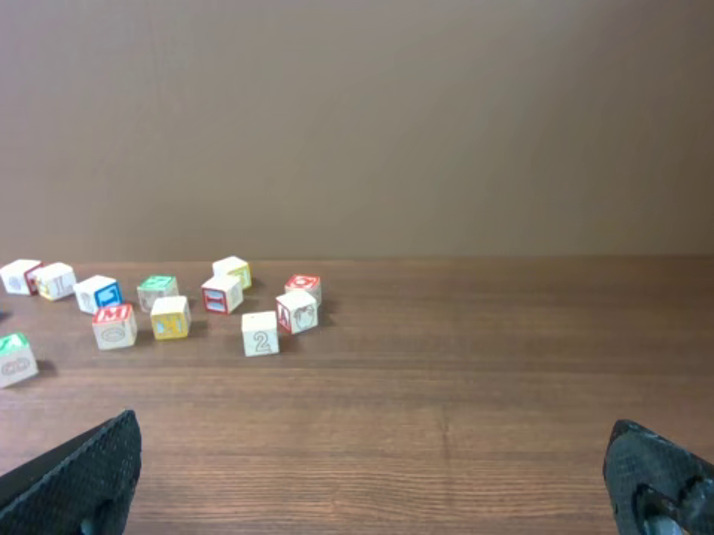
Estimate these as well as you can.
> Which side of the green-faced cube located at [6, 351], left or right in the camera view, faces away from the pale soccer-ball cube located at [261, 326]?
left
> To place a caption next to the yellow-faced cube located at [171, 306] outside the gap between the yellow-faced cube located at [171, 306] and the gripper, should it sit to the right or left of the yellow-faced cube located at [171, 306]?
left
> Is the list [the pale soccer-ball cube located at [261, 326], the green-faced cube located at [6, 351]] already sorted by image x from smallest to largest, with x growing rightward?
no
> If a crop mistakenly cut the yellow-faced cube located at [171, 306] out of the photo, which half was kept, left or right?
right
